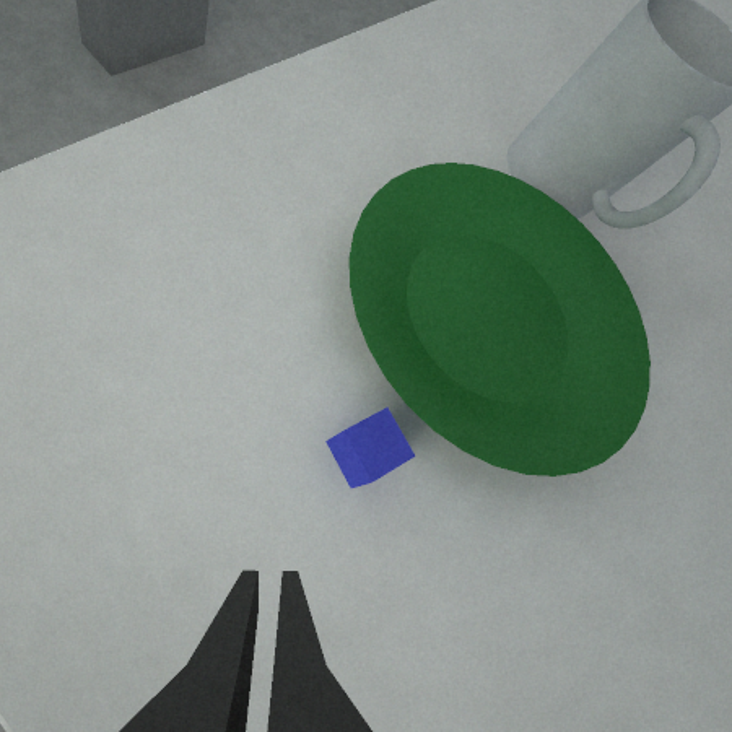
Counting only the direction the gripper points, the block is ahead of the jaw tips by 3.1 inches.
The approach depth from the fingertips to the mug is about 6.4 inches.
Seen from the wrist camera, the plate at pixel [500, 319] sits off the gripper axis vertically, at 1.9 inches up.
